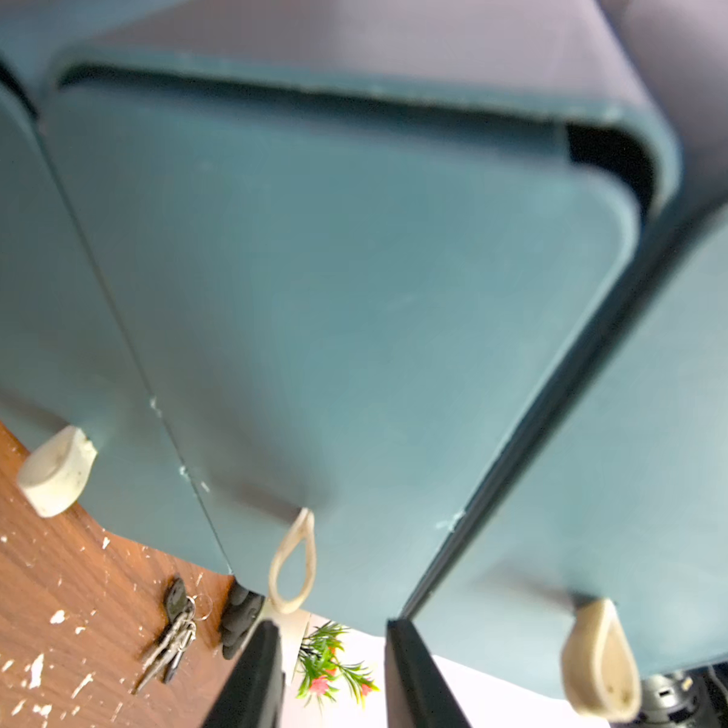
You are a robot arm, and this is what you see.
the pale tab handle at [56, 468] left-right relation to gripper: left
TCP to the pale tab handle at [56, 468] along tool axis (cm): 3.1
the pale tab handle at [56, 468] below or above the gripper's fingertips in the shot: above
